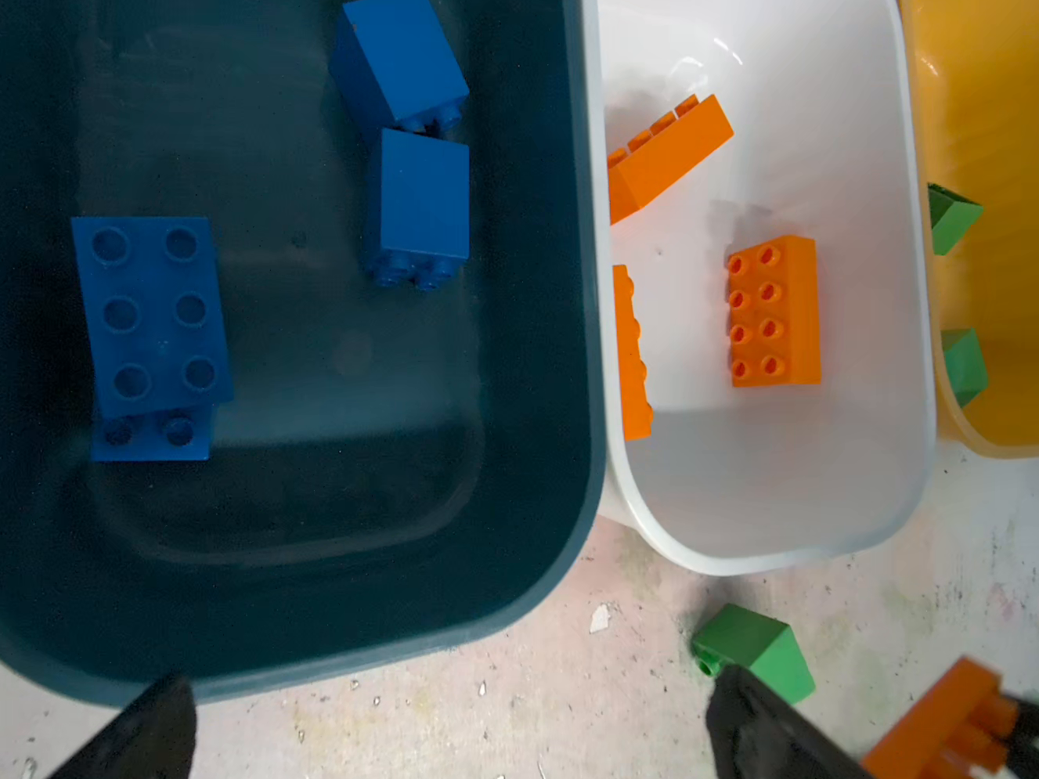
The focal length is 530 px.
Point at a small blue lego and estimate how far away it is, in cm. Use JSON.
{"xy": [420, 169], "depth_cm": 18.0}
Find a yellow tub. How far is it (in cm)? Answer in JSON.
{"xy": [994, 25], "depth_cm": 29.3}
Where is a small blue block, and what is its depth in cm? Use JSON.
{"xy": [149, 279], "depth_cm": 13.9}
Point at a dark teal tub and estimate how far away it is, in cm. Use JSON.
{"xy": [122, 12], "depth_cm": 17.7}
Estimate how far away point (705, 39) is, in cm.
26.1
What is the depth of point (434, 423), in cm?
20.7
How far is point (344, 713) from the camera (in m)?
0.20
